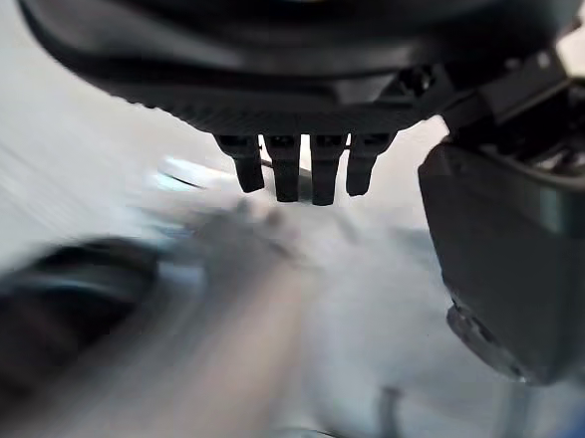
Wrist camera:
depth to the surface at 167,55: 5.4 centimetres
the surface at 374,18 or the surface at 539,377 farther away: the surface at 539,377
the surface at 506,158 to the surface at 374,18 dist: 3.2 centimetres
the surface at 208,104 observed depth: 6.4 centimetres
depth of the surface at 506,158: 5.1 centimetres
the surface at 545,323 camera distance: 5.7 centimetres
